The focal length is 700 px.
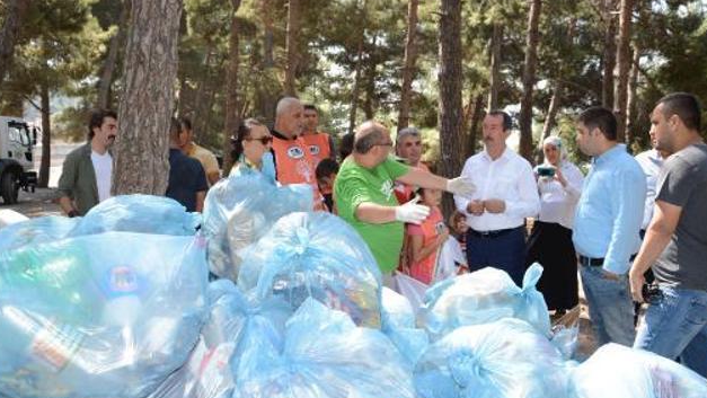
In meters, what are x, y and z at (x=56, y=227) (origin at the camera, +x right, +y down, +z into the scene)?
(-0.99, 0.09, 2.33)

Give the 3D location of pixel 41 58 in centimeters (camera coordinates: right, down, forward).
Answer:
(-853, -385, 1895)

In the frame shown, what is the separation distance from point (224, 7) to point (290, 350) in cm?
2171

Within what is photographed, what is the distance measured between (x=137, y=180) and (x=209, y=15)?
1989cm

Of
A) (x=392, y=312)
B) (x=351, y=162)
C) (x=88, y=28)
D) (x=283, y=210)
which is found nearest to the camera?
(x=392, y=312)

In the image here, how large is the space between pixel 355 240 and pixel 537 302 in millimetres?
709

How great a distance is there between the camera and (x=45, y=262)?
172 cm

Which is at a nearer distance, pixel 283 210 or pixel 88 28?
pixel 283 210

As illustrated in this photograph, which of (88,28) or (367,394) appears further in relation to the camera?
(88,28)

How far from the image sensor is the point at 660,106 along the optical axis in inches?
126

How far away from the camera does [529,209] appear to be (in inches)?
183

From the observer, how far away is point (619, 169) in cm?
352

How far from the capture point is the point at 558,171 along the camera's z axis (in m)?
5.85

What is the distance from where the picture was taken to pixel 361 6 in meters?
18.4

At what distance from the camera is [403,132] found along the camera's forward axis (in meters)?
5.01

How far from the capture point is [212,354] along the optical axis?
184cm

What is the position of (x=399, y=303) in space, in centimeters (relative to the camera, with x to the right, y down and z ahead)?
(17, 38, 255)

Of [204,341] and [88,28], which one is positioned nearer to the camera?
[204,341]

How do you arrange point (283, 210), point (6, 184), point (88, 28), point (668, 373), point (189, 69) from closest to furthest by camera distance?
point (668, 373), point (283, 210), point (88, 28), point (6, 184), point (189, 69)

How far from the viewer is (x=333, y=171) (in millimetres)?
4749

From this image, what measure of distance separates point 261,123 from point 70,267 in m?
2.41

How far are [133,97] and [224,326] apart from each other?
88.2 inches

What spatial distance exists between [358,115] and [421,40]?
6.13 meters
